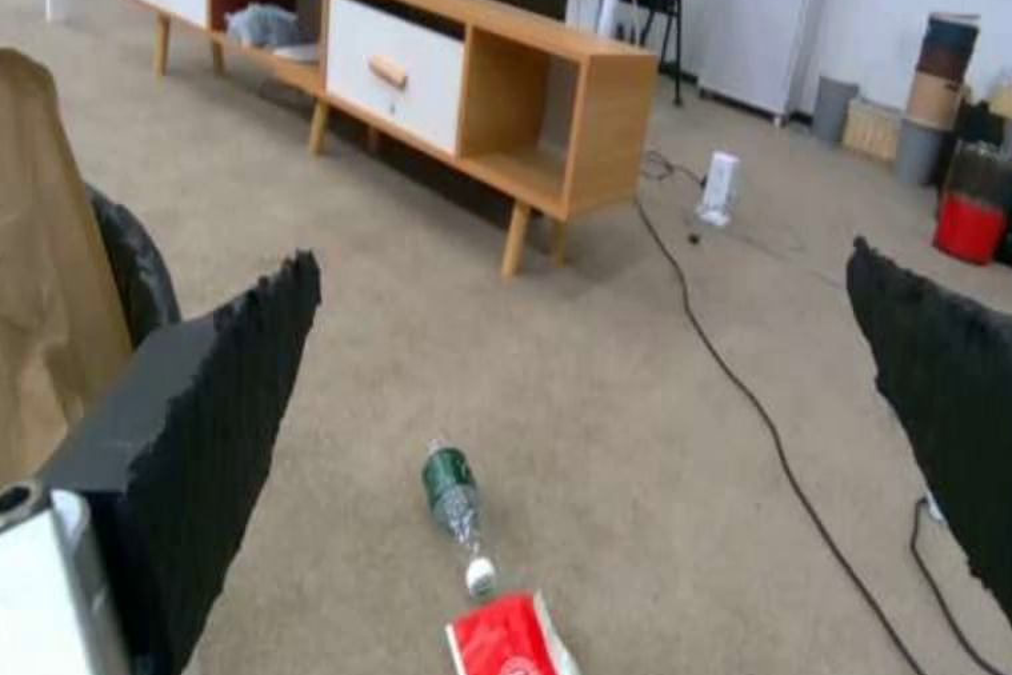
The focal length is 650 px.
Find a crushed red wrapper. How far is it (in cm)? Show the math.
Location: (508, 650)
Opposite edges: (457, 674), (562, 642)
Size in pixels = √((562 - 457)² + (674 - 642)²) = 110 px
Actual size ≈ 10.7 cm
Depth = focal length × actual size / size in pixels = 650 × 10.7 / 110 = 63.2 cm
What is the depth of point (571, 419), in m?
1.037
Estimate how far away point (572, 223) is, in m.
1.748
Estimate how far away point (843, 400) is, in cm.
126.1
